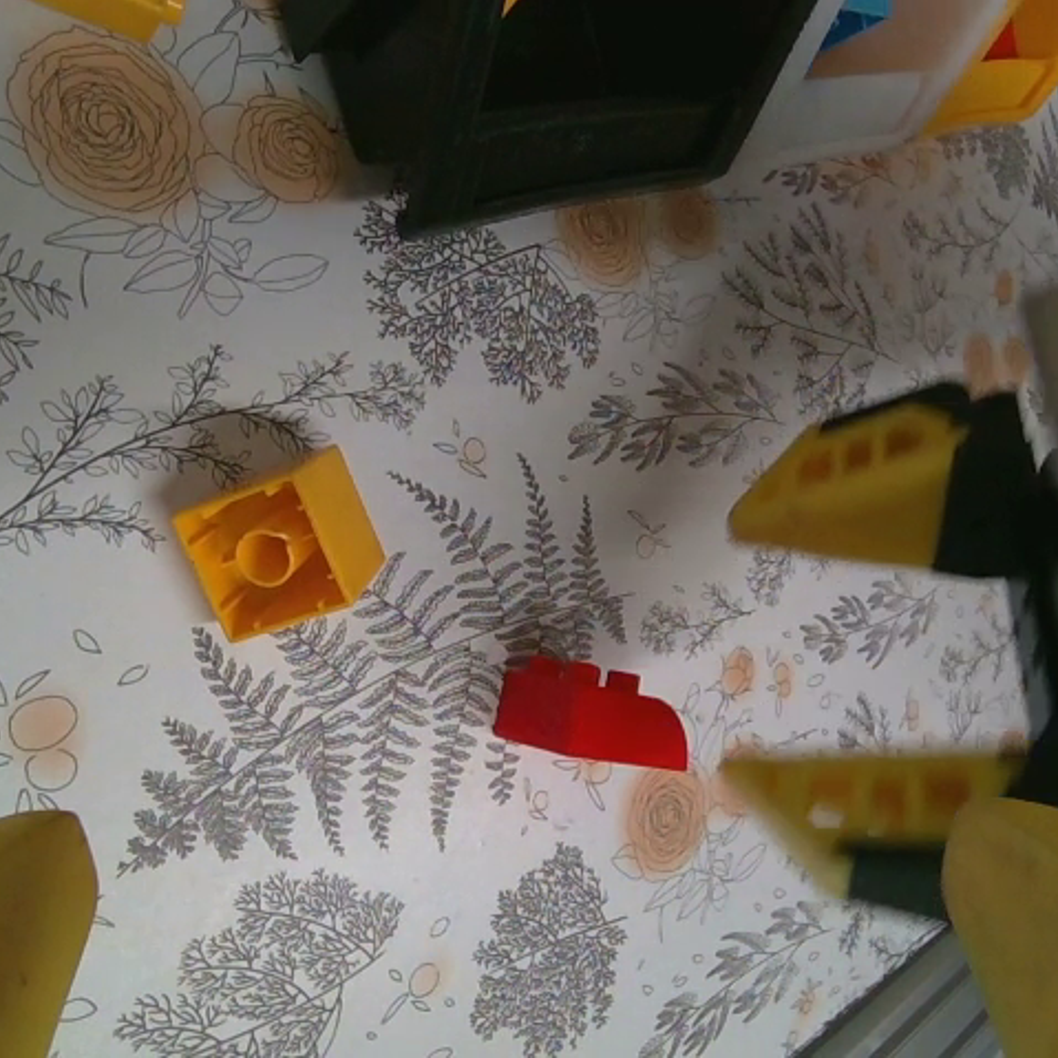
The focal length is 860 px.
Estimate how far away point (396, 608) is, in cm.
22.7
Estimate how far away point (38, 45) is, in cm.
17.9
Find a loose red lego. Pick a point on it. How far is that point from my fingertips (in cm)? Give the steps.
Where the fingertips would meet: at (518, 844), depth ≈ 9.4 cm
Loose red lego: at (590, 714), depth ≈ 22.6 cm
Ahead = object depth - fingertip depth = 22.6 - 9.4 = 13.2 cm
Right of the fingertips ≈ 2.1 cm
Down from the fingertips ≈ 1.4 cm
Straight-line distance = √(ahead² + right² + down²) = √(13.2² + 2.1² + 1.4²) = 13.4 cm
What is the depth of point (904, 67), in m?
0.311
